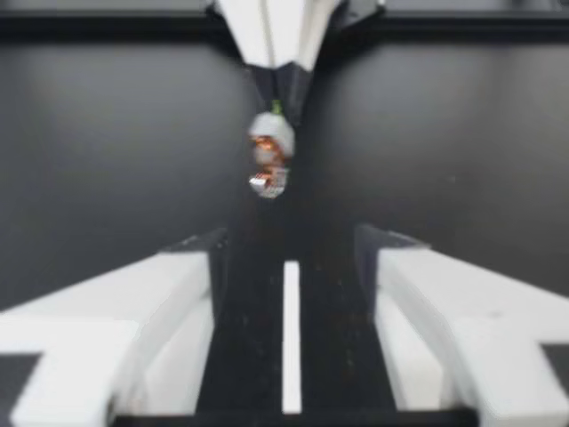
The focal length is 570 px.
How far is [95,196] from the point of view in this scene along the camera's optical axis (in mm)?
443

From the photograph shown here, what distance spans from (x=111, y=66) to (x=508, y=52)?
1.347 feet

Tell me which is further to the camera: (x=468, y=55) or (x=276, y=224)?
(x=468, y=55)

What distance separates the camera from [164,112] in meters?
0.520

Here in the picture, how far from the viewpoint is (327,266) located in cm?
39.2

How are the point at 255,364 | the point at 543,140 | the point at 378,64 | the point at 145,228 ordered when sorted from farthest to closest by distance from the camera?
the point at 378,64
the point at 543,140
the point at 145,228
the point at 255,364

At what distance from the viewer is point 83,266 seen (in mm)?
393

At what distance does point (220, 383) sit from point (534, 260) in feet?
0.751

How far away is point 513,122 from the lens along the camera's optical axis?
507 millimetres

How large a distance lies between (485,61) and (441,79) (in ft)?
0.201

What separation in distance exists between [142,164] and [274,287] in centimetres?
17.1

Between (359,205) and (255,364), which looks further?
(359,205)

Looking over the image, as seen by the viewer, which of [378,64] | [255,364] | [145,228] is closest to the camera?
[255,364]

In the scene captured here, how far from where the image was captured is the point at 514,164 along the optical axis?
1.532 ft

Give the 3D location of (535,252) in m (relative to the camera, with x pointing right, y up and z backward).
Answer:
(0.165, -0.030, -0.401)

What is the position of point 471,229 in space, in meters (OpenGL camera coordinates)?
(0.124, -0.014, -0.415)

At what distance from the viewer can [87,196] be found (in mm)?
444

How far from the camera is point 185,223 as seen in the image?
16.58 inches

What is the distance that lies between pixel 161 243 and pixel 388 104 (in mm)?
249

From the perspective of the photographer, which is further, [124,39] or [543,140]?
[124,39]

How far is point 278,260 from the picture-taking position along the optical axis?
39.5 cm

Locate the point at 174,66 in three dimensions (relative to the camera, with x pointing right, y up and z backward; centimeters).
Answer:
(-13.0, 14.7, -57.7)

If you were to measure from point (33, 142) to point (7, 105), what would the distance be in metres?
0.071
